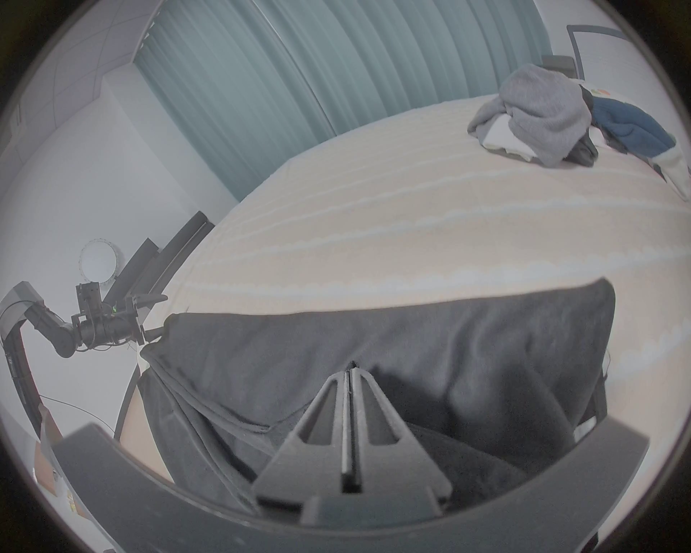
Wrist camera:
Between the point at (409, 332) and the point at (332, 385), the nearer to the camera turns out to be the point at (332, 385).
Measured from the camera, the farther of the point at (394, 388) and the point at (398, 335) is the point at (398, 335).
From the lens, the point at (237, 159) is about 1615 millimeters away.
